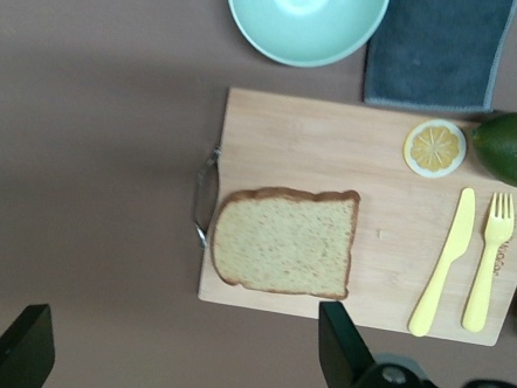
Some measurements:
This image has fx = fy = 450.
Along the gripper's pointing direction, the lemon slice lies ahead of the fingertips by 273 mm.
The arm brings its fingertips to the cutting board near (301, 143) by translating the gripper 97 mm to the right, 28 mm up and 287 mm forward.
The end effector points straight at the lemon slice after shifting 225 mm to the right and 29 mm up.
